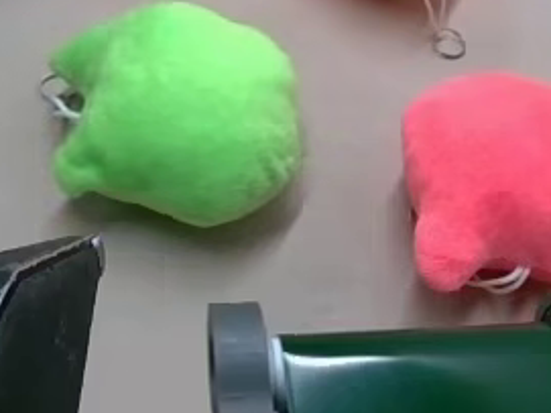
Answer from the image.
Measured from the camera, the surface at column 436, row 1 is 0.383 m away.
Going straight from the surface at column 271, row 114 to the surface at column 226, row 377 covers 0.119 m.
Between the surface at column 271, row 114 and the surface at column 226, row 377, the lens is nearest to the surface at column 226, row 377.
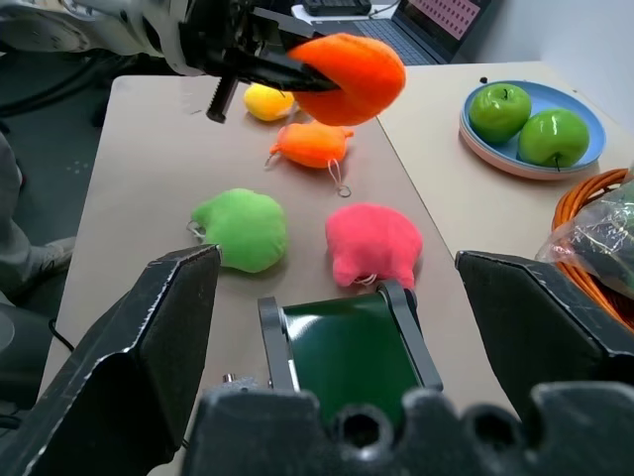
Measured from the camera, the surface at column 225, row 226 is 0.356 m away.
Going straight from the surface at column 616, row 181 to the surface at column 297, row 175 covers 0.341 m.
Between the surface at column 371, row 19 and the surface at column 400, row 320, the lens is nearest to the surface at column 400, row 320.
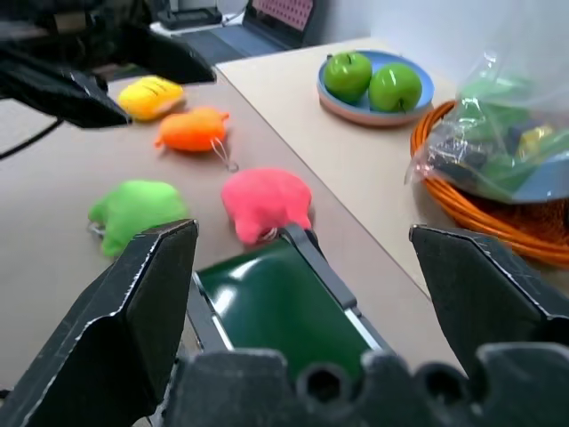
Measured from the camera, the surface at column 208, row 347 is 0.216 m away.
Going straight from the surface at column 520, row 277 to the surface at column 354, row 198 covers 0.351 m.
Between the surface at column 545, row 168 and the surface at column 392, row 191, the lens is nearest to the surface at column 545, row 168.
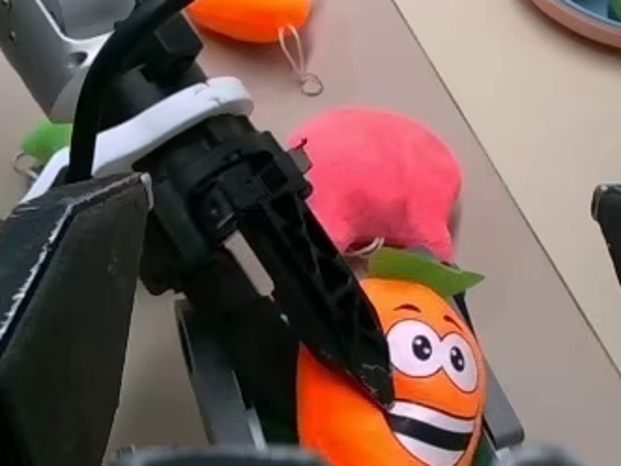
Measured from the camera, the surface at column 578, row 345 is 0.370 m away.
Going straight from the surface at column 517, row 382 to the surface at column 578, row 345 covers 0.042 m.
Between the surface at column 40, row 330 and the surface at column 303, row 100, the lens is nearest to the surface at column 40, row 330.
